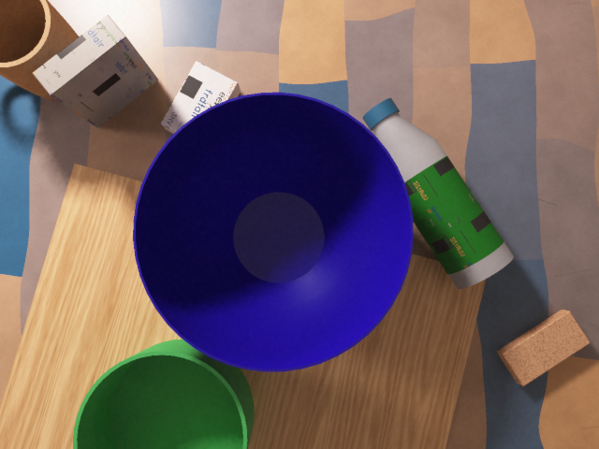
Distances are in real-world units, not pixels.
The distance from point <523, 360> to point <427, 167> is 19.0 centimeters.
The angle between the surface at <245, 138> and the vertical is 32°.
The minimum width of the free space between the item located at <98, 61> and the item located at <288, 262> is 8.7 centimeters.
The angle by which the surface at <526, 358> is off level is 0°.
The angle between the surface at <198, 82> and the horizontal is 0°.
